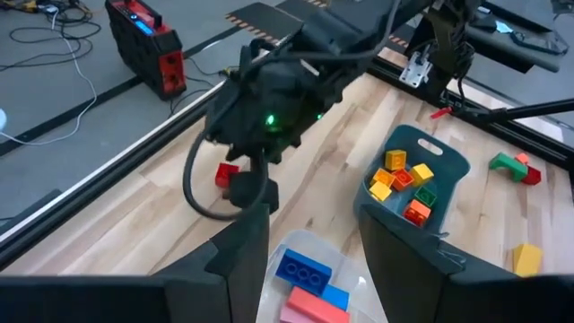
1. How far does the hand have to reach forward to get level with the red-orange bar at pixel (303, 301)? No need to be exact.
18 cm.
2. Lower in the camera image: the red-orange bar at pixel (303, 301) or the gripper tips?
The red-orange bar at pixel (303, 301).
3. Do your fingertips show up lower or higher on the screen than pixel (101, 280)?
Higher.
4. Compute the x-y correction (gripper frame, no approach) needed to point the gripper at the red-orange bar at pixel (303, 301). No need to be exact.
Right by 1 cm, then down by 22 cm.
